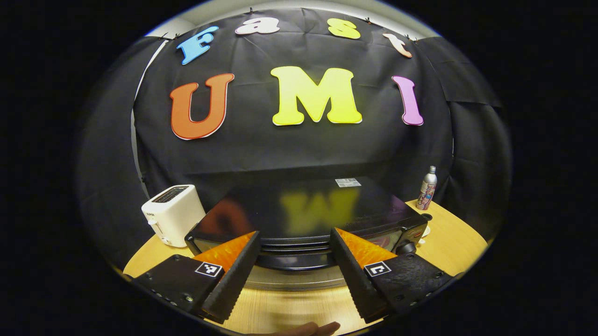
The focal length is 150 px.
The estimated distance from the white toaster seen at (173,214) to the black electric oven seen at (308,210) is 324 mm.
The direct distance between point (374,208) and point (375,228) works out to 50 mm.
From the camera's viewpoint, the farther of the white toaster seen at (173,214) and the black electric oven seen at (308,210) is the white toaster.
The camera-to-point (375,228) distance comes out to 140 mm.
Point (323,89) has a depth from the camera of 462 mm.
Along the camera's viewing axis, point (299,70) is 439 mm out.
